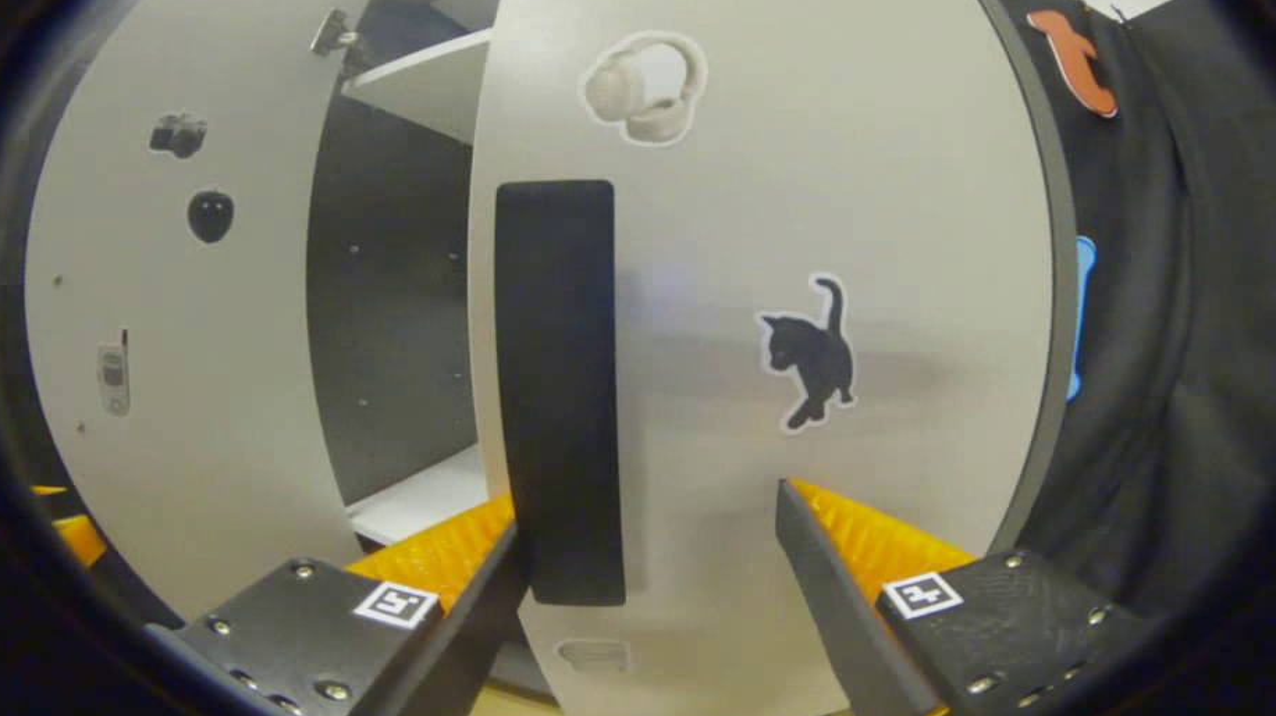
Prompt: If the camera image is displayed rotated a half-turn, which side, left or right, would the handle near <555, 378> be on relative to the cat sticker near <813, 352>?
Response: right

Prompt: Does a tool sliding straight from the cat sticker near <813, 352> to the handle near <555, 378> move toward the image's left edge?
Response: yes

